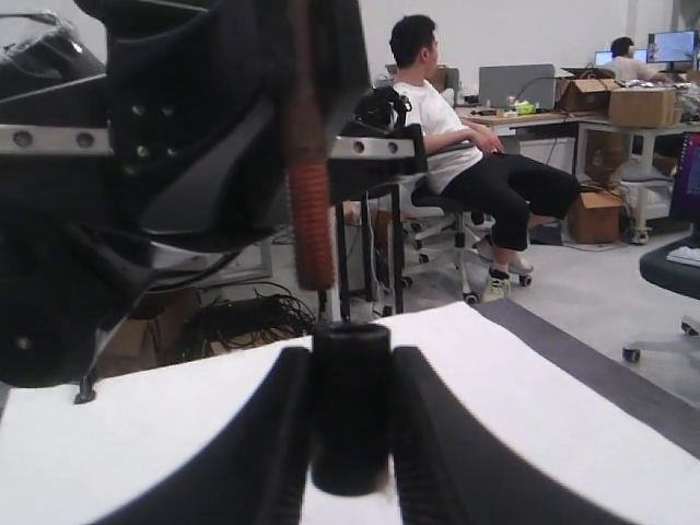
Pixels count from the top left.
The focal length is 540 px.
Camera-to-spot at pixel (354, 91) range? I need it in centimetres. About 10.7 centimeters.
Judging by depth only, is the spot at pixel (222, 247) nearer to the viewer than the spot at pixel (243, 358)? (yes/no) Yes.
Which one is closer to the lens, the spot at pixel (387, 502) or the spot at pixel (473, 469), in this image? The spot at pixel (473, 469).
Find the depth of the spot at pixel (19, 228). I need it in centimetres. About 20.5 centimeters.
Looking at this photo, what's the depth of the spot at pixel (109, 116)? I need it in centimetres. About 14.8 centimeters.
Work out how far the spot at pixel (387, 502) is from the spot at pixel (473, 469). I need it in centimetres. About 41.8 centimeters.
